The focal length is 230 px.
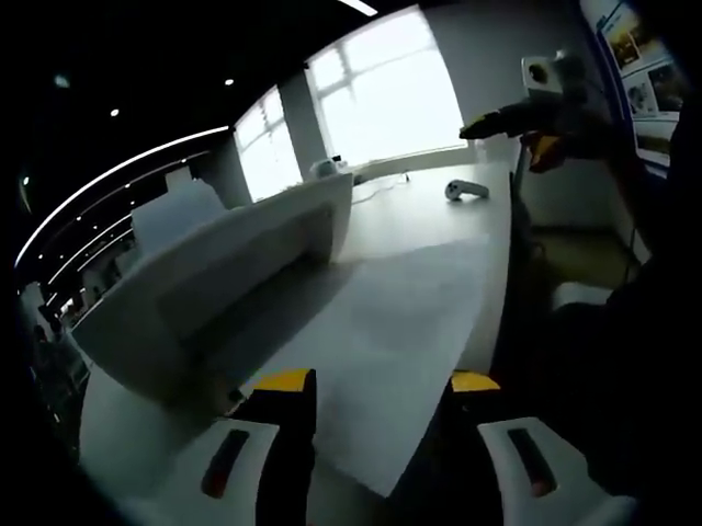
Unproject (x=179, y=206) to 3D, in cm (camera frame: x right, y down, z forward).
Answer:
(-42.2, -13.1, 37.8)

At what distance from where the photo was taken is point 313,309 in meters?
0.239

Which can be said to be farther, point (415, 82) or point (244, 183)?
point (244, 183)

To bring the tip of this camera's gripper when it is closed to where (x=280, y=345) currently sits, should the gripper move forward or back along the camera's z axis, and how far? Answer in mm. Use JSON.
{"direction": "forward", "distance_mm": 67}

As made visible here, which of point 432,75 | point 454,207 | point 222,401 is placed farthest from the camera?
point 432,75

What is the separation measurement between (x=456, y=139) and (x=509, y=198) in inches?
72.20

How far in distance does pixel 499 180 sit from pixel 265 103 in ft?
13.038

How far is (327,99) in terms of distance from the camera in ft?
7.926

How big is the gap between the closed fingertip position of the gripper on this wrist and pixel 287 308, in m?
0.159

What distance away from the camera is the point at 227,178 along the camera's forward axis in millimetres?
4548

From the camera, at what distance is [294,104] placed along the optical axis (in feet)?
8.581

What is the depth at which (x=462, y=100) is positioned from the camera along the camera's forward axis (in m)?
1.607

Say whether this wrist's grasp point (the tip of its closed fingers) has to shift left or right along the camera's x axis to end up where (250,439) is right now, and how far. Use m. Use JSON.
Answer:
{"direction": "left", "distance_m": 0.034}

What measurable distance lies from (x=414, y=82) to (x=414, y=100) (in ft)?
0.673

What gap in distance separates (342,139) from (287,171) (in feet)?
4.285

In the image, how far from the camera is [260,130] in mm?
3344

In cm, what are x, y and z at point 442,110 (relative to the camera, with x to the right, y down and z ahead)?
(72.7, -152.0, 181.8)

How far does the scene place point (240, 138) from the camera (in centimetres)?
375.4

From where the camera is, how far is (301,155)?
3.026 meters

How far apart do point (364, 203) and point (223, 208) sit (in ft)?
1.902

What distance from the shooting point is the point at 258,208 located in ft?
0.676

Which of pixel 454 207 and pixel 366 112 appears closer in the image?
pixel 454 207

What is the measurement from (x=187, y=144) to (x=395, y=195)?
18.881 feet

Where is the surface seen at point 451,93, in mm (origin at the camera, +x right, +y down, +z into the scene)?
(793, -1641, 1663)

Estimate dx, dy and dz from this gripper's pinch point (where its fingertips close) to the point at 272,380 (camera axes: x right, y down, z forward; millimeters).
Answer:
(-42, 4, -32)

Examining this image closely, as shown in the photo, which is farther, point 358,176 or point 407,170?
point 358,176

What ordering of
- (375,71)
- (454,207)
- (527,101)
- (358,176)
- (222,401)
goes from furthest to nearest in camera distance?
(358,176) → (375,71) → (454,207) → (527,101) → (222,401)
